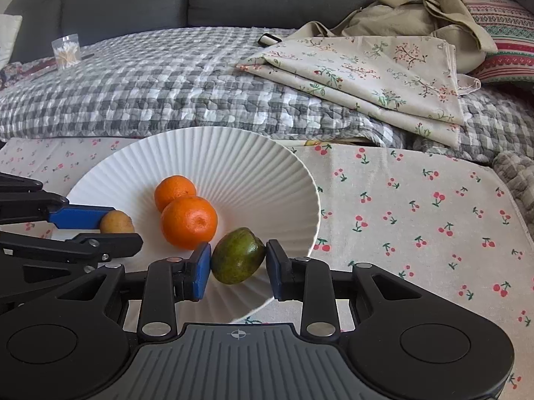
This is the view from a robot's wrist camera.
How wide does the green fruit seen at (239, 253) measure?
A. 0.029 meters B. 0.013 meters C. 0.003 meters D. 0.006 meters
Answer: A
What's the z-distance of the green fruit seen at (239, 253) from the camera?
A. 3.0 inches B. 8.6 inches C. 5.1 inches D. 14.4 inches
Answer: C
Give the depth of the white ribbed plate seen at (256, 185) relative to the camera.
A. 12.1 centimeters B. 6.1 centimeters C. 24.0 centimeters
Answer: C
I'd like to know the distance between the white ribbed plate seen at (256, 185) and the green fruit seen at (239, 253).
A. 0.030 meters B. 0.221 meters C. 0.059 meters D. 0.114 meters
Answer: D
